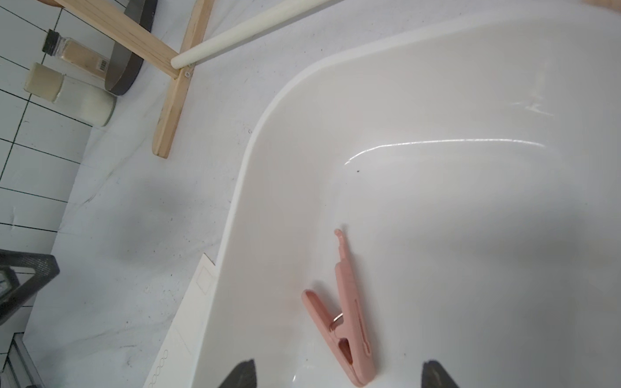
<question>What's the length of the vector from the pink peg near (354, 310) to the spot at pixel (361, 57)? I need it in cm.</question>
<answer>11.6</answer>
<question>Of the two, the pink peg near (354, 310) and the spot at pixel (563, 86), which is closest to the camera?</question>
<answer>spot at pixel (563, 86)</answer>
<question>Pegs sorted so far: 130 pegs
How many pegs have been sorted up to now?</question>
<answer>So far, 130 pegs have been sorted.</answer>
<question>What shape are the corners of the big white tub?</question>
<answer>Rounded</answer>
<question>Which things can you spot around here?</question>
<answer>White tub, clothes peg, wooden frame, jars, tiles</answer>
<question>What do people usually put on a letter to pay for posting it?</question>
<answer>A postage stamp</answer>
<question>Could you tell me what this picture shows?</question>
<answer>A pink clothes peg lies in a white plastic tub on a pale marbled surface, with a wooden frame and small jars nearby.</answer>
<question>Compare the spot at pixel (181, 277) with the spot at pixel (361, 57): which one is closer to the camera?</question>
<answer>spot at pixel (361, 57)</answer>
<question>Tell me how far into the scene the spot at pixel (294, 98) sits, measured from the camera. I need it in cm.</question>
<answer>15.6</answer>
